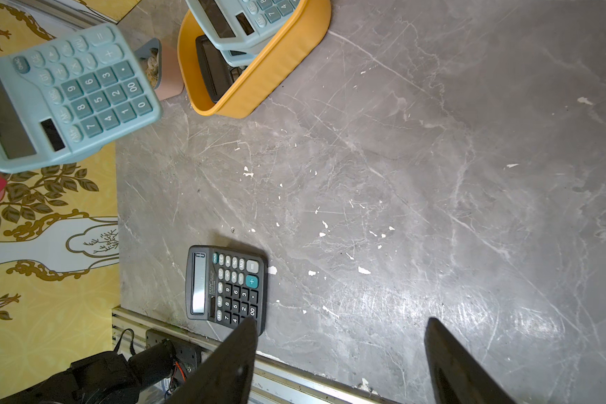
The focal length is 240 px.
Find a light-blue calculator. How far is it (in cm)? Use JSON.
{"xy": [74, 95], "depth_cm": 25.4}
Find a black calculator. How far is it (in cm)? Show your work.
Pixel: (225, 274)
Opposite edges: (221, 324), (231, 249)
Size in the image = √((231 - 221)² + (324 - 249)²) = 76 px
Physical size ≈ 11.9 cm
Depth = focal length · physical size / size in the image = 240 · 11.9 / 76 = 37.6 cm
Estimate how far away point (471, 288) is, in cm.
23.9
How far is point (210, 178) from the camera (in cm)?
44.5
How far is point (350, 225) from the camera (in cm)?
30.4
